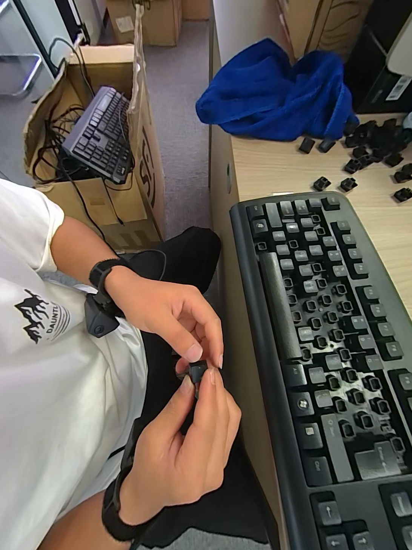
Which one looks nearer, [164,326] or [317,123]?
[164,326]

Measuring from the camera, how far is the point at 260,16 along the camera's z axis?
0.628m

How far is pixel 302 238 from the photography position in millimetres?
259

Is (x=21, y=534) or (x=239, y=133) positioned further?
(x=239, y=133)

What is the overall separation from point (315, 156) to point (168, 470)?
0.437m

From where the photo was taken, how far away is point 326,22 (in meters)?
0.345

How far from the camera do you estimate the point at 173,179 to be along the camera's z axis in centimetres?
129.8

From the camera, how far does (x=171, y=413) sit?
198 millimetres

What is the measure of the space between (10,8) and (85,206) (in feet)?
7.602

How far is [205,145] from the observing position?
54.11 inches

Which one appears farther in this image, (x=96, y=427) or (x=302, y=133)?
(x=302, y=133)

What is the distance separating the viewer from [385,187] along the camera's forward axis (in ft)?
1.033

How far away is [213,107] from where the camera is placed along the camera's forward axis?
13.89 inches

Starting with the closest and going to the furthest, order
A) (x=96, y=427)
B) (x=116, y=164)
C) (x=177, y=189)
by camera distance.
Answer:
(x=96, y=427) < (x=116, y=164) < (x=177, y=189)

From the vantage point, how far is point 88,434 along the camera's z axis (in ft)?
0.916

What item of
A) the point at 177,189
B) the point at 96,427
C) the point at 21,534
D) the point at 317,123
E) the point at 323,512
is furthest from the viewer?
the point at 177,189

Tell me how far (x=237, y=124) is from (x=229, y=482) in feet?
2.214

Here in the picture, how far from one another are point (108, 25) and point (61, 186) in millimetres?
2195

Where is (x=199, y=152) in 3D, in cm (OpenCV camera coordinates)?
(-4.2, -78.9, 138.0)

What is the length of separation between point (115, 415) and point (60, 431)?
0.097 metres

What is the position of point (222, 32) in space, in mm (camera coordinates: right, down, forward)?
(52, -771, 684)

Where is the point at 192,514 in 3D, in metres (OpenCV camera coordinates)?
(-0.027, 0.470, 0.422)

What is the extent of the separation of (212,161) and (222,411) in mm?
874
